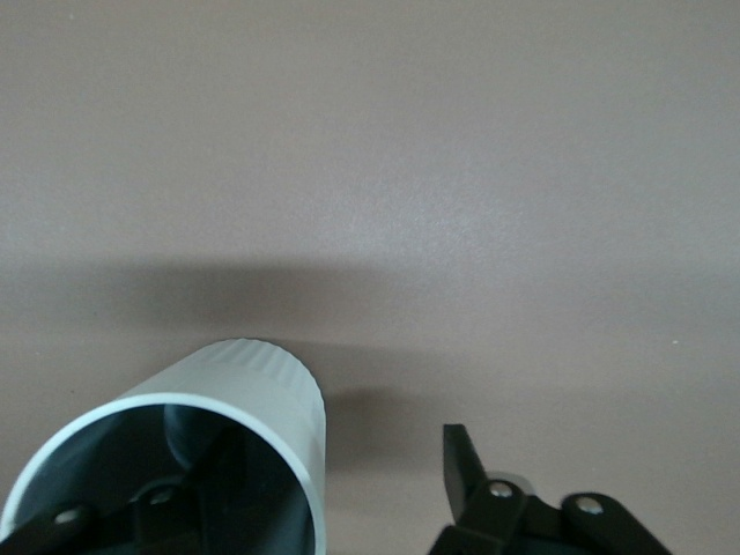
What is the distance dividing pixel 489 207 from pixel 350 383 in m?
0.105

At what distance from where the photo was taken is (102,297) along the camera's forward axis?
0.661ft

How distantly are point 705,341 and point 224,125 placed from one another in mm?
253

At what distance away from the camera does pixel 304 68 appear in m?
0.202

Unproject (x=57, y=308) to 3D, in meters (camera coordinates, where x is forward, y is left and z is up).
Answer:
(0.200, 0.143, -0.013)

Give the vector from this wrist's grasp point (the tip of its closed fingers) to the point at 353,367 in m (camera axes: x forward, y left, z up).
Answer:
(0.046, -0.002, 0.019)

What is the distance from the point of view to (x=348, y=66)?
0.665ft

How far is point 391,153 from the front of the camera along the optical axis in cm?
20.6

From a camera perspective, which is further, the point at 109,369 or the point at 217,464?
the point at 109,369

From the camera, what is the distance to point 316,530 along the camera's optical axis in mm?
122

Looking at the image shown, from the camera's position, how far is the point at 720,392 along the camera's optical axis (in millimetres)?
221

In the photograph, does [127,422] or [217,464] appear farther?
[127,422]

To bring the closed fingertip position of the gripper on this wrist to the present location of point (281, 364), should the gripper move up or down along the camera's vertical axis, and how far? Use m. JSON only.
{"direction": "up", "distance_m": 0.025}

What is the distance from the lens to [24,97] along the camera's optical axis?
195 millimetres

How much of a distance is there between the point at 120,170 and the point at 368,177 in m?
0.111

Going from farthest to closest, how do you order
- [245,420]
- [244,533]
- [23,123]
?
[23,123] > [244,533] > [245,420]

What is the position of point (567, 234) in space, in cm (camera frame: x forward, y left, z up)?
(21.2, -9.3, 2.2)

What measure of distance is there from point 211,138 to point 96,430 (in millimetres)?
127

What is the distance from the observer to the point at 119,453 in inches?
6.75

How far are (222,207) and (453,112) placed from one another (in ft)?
0.376

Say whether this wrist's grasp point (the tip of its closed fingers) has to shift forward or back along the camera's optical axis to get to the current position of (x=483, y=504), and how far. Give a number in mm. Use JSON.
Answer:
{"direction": "back", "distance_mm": 59}

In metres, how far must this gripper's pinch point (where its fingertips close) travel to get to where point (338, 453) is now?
0.053

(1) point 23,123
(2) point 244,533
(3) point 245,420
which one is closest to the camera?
(3) point 245,420

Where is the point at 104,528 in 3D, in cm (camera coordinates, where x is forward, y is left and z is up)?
(10.5, 6.4, -5.9)

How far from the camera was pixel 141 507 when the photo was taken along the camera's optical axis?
106 millimetres
